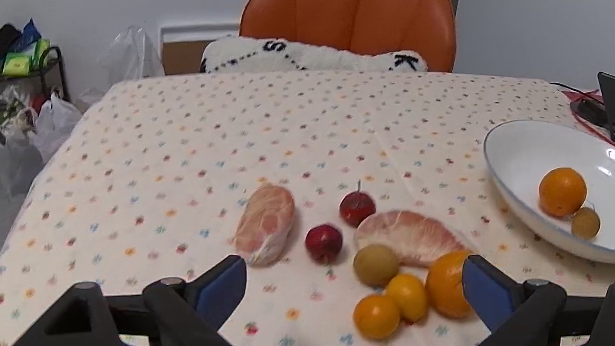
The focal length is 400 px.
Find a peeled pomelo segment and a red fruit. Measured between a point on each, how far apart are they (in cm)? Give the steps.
Peeled pomelo segment: at (417, 238), depth: about 25.8 cm
Red fruit: at (323, 242), depth: about 24.3 cm
Gap in the image plane: about 6.1 cm
Depth gap = 25.8 - 24.3 = 1.5 cm
Straight-line distance = sqrt(gap in the image plane^2 + depth gap^2) = sqrt(6.1^2 + 1.5^2) = 6.3 cm
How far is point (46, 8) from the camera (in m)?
1.249
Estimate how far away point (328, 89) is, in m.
0.493
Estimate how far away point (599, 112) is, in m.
0.535
